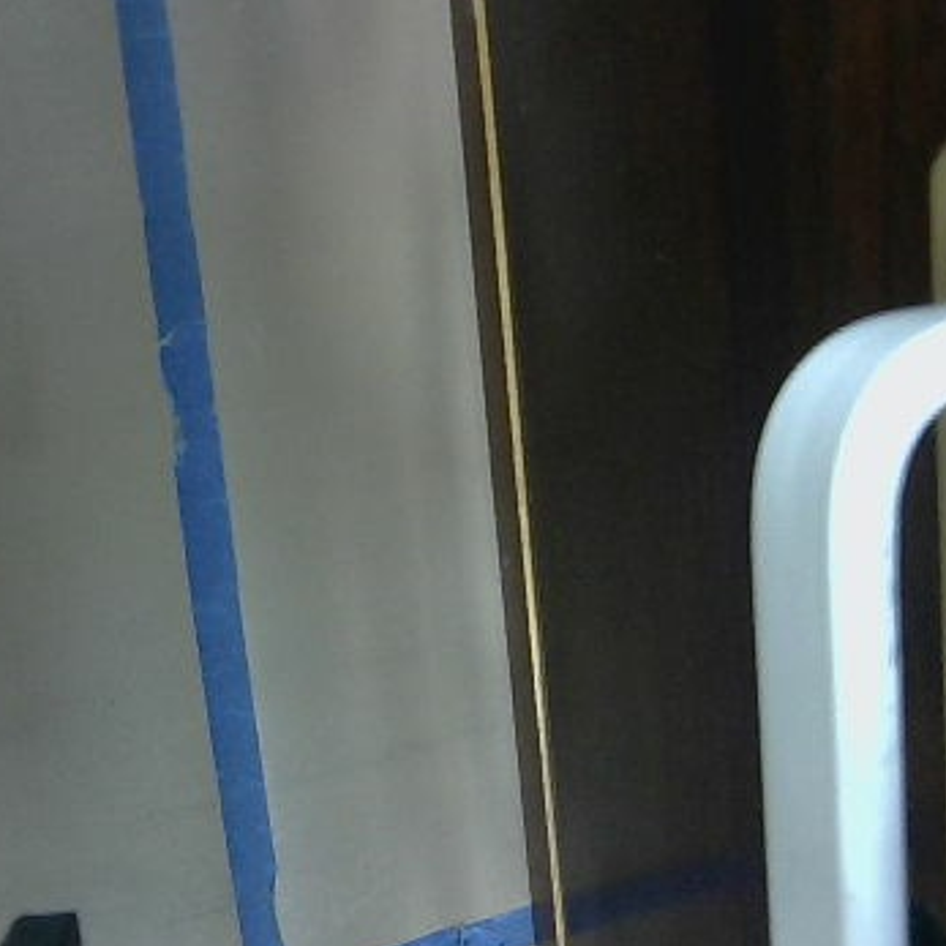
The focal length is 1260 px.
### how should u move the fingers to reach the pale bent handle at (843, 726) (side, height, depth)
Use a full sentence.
The three-part move needed to put the fingertips on the pale bent handle at (843, 726) is 1.4 inches right, 1.5 inches up and 1.2 inches back.

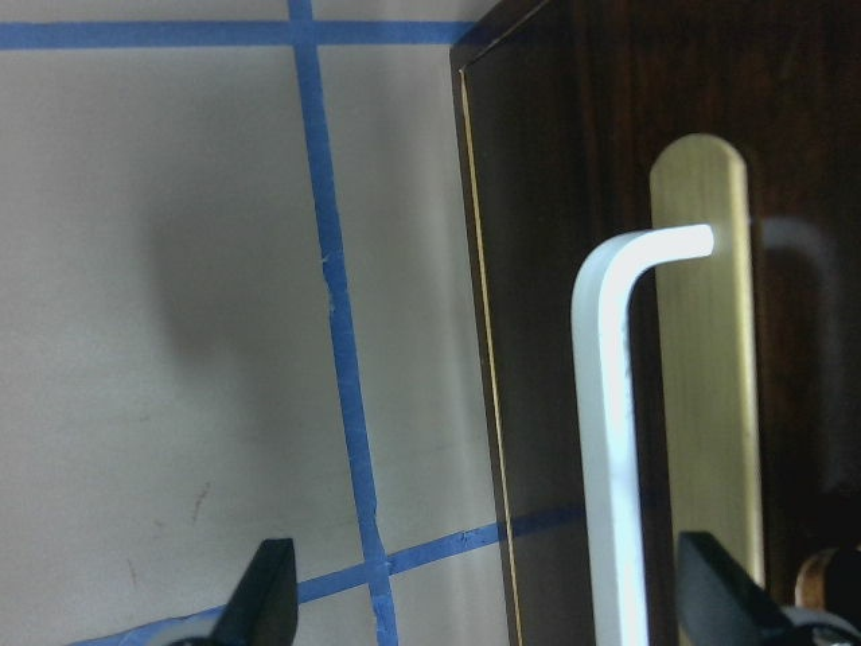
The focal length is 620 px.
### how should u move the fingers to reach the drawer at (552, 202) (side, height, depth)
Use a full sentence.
The three-part move needed to put the fingertips on the drawer at (552, 202) is 1.1 inches right, 3.7 inches up and 2.6 inches forward.

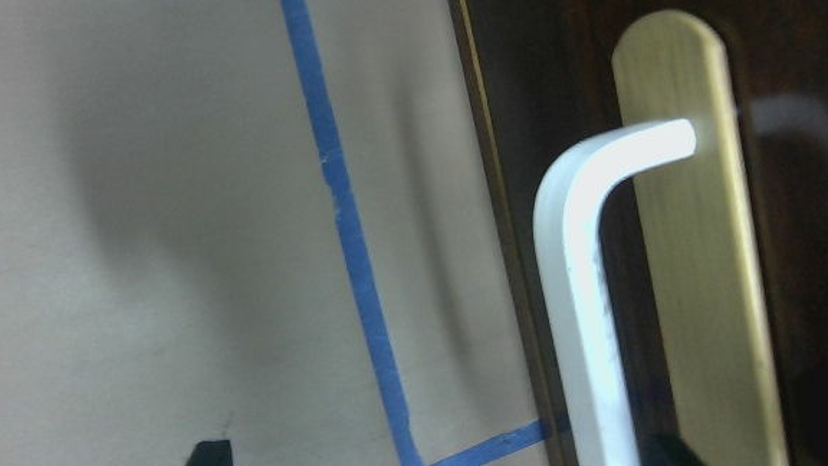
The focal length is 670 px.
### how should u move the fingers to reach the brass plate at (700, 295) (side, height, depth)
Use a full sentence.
The three-part move needed to put the fingertips on the brass plate at (700, 295) is 2.6 inches right, 1.4 inches up and 0.3 inches forward.

